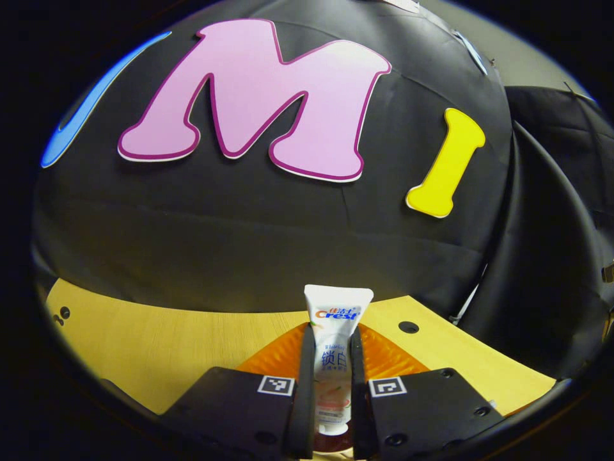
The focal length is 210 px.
point column 394, row 102 z distance from camera - 0.263 m
depth at point column 166, row 224 - 0.241 m
distance the toothpaste at column 336, row 333 to point column 306, row 105 - 0.292 m
